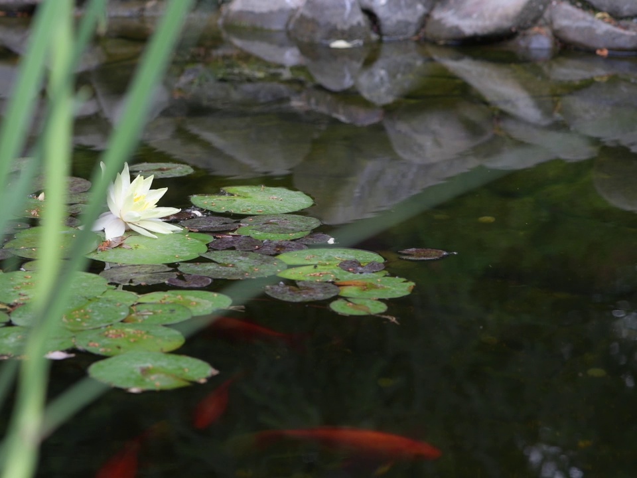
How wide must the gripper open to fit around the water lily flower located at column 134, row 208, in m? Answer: 0.138 metres.
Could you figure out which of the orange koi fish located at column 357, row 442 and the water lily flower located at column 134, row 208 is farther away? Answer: The water lily flower.
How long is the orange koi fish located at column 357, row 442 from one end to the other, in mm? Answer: 239 millimetres.
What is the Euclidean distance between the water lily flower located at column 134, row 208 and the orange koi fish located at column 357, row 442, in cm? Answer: 68.7 centimetres.
